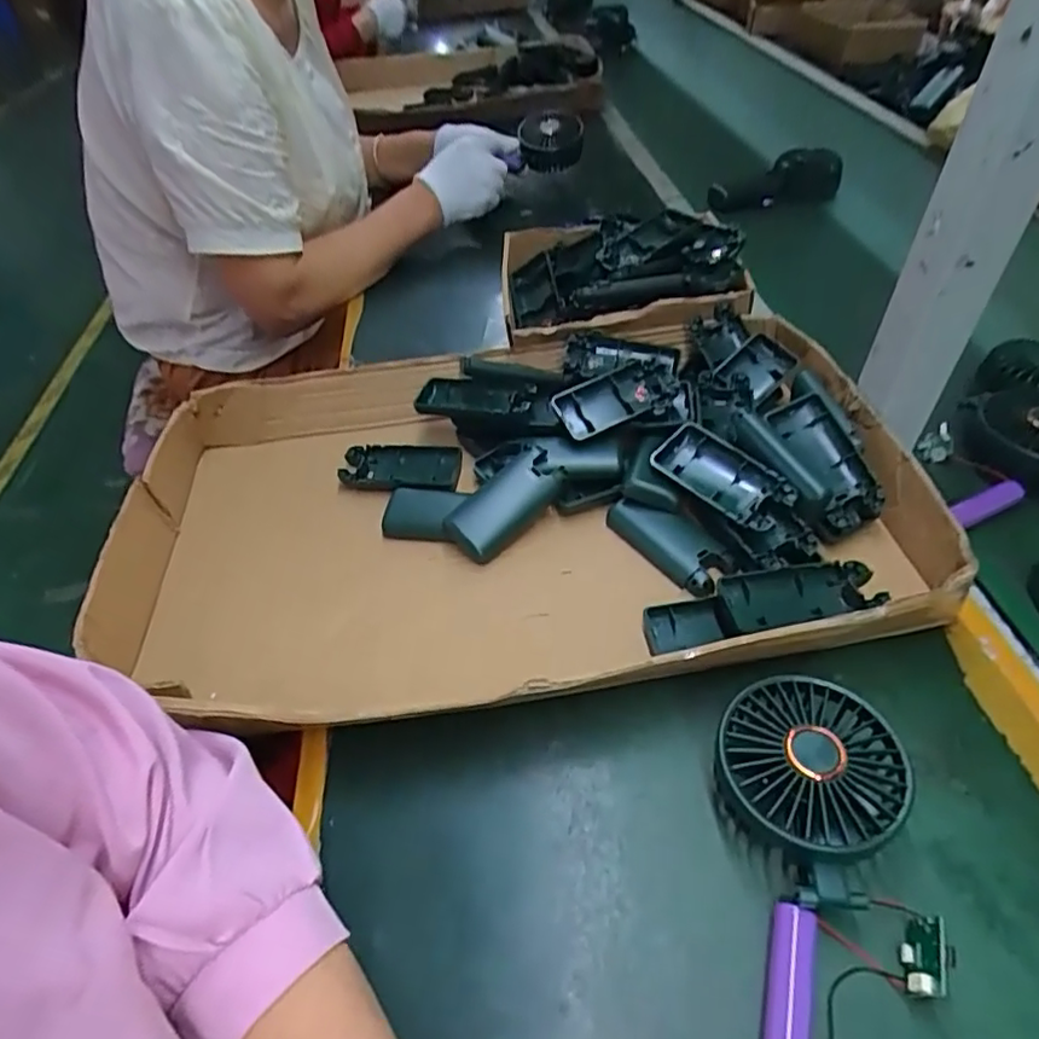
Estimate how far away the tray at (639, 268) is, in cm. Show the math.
Opposite edges: (503, 287), (743, 247)
True span ≈ 22.4 cm
Apparent span = sqrt((743 - 503)^2 + (287 - 247)^2) = 243 px
Focal length ≈ 680 px
Distance = focal length * true span / apparent span = 680 * 22.4 / 243 = 62.7 cm
